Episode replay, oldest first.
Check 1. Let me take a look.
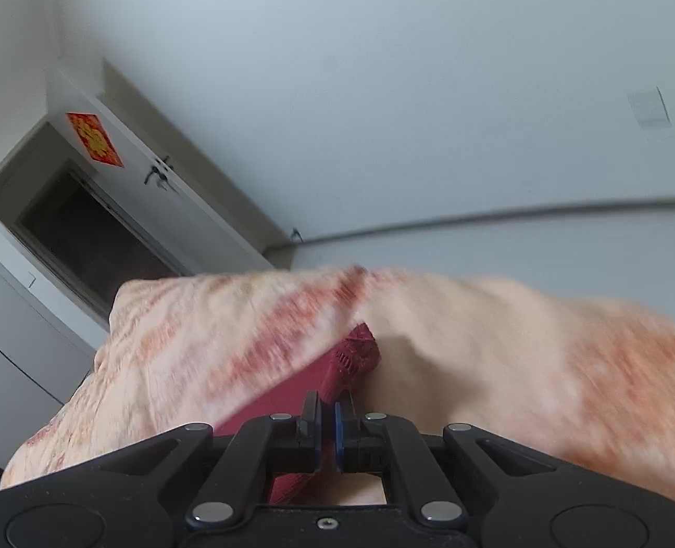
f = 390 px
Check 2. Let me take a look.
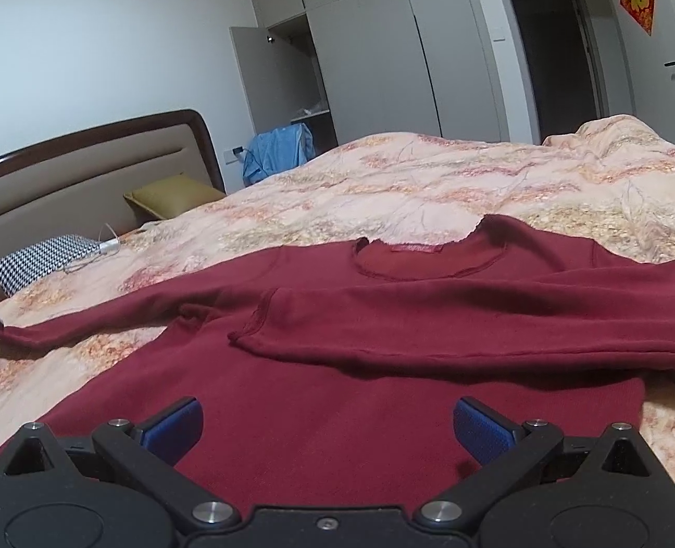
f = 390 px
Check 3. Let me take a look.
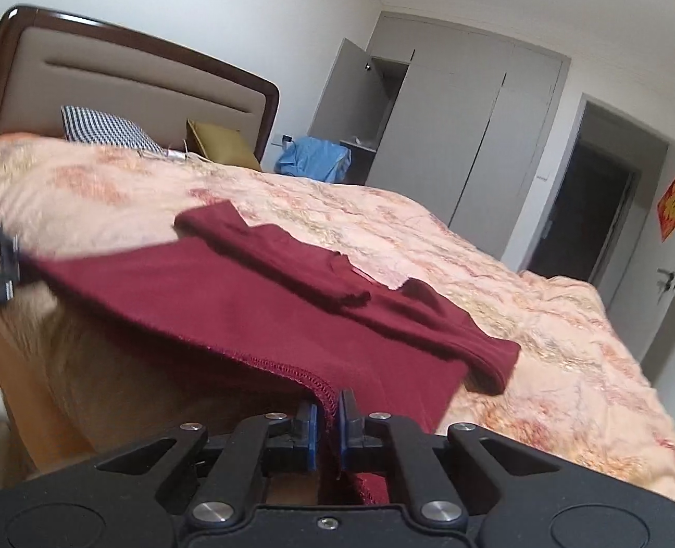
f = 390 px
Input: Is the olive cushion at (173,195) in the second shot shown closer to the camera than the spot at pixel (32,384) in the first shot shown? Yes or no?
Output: Yes.
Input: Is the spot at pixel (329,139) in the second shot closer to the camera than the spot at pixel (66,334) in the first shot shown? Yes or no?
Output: No.
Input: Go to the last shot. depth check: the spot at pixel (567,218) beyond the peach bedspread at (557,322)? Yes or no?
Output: Yes.
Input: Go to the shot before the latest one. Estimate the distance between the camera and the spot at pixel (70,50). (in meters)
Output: 1.52 metres.
